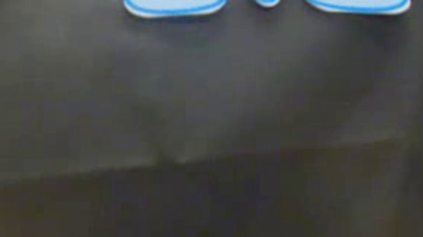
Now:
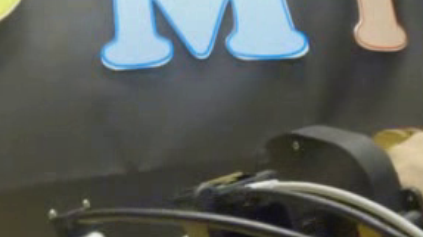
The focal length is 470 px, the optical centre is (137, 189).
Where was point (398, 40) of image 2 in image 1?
out of view
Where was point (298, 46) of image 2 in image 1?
out of view
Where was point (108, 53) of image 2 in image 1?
out of view
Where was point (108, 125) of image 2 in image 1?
[132, 98]
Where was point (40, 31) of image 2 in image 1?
out of view
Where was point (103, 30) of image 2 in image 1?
out of view
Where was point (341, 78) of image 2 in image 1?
out of view
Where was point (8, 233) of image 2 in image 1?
out of view
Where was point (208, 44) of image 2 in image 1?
out of view
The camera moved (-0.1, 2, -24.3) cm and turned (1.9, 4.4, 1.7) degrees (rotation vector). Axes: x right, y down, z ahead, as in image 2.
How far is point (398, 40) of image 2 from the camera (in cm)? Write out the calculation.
In image 1: out of view, so can't triangulate
Depth ~ 82.2 cm
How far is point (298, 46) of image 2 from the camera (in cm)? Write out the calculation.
In image 1: out of view, so can't triangulate
Depth ~ 79.5 cm
